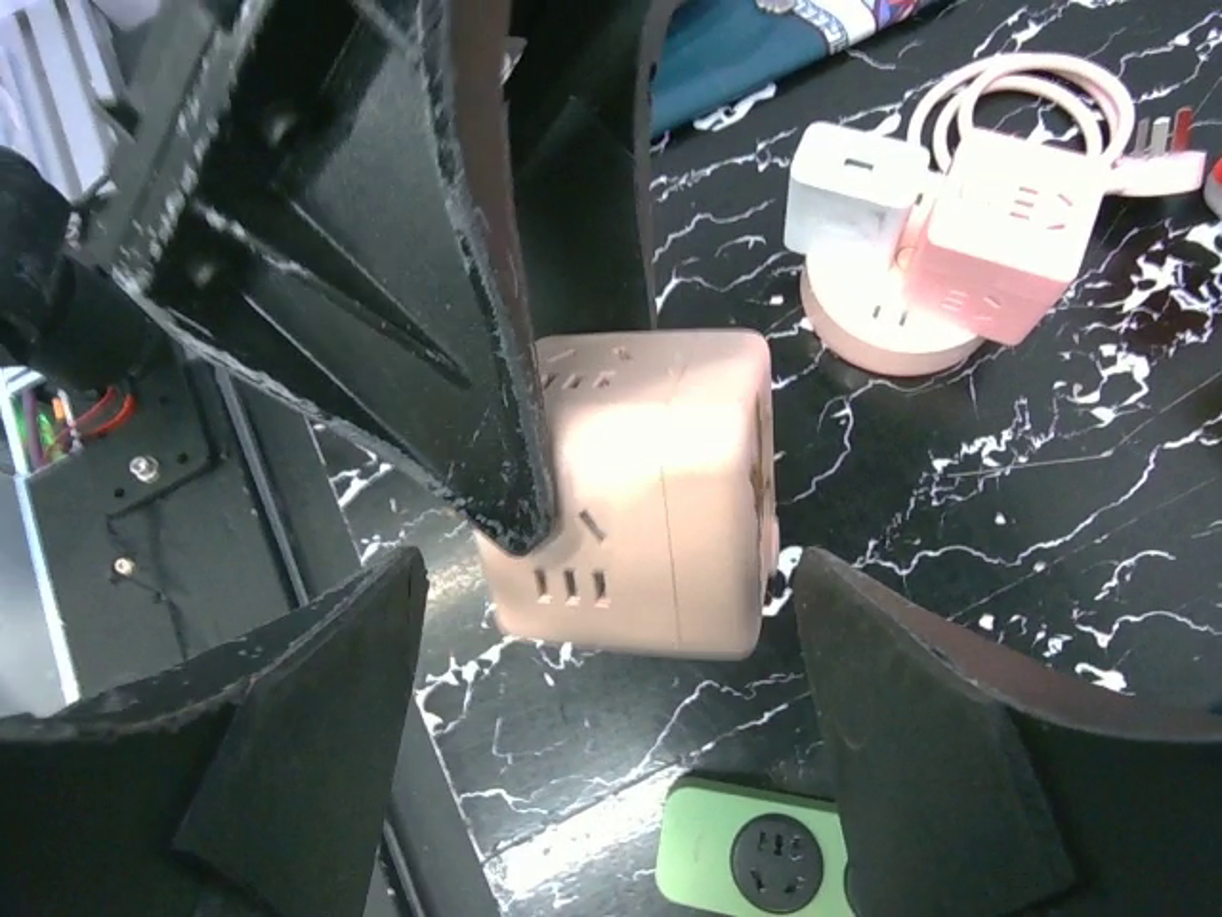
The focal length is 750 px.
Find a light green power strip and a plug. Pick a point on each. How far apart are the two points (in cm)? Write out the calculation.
Light green power strip: pixel (707, 816), depth ≈ 30.6 cm
Plug: pixel (655, 564), depth ≈ 14.0 cm
Difference in the image plane ≈ 12.9 cm
Depth difference = 30.6 - 14.0 = 16.6 cm
Distance = sqrt(difference in the image plane^2 + depth difference^2) = sqrt(12.9^2 + 16.6^2) = 21.0 cm
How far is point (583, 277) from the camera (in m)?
0.181
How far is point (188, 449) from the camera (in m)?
0.411
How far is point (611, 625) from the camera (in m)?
0.150
